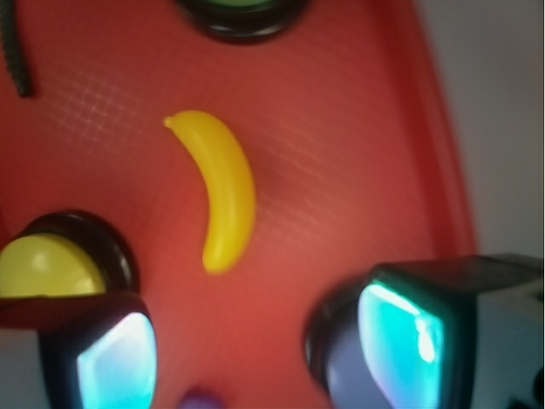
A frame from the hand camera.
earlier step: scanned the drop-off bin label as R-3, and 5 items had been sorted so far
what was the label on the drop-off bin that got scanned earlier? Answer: the drop-off bin's label was R-3.
Find the distance between the banana located at <223, 192> and the camera. Report lengths in cm. Answer: 13.7
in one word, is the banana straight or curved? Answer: curved
How far do you reckon the banana located at <223, 192> is from point <298, 272>? Report lengths in cm. Answer: 6.9
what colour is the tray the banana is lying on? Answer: it's red
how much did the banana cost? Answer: can't tell from the photo
Point <298, 272> is less than 40 centimetres from camera, true? Yes or no? Answer: yes
